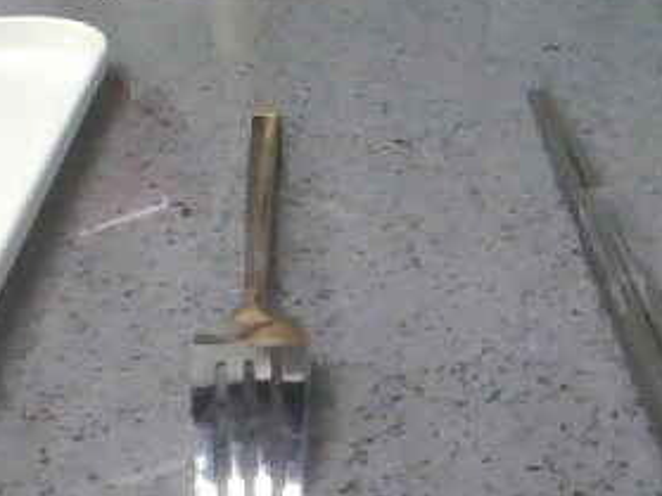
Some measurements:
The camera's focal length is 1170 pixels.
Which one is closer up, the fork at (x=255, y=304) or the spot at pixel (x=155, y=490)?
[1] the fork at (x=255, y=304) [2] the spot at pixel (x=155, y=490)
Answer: [2] the spot at pixel (x=155, y=490)
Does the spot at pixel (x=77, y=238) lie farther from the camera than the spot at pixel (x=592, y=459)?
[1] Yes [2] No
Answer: [1] Yes
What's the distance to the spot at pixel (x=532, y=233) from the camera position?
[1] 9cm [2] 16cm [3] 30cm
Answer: [3] 30cm
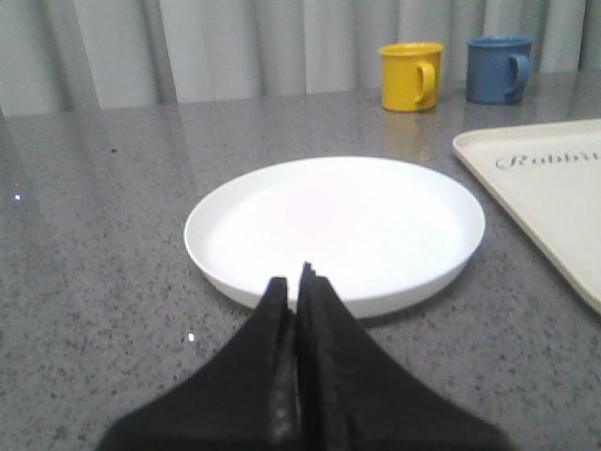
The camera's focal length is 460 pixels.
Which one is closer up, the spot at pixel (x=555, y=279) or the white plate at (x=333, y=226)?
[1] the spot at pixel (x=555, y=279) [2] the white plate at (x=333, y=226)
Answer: [1] the spot at pixel (x=555, y=279)
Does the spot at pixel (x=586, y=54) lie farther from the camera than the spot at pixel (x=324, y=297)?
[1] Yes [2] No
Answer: [1] Yes
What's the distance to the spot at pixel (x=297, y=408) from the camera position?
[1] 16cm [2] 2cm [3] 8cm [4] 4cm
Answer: [3] 8cm
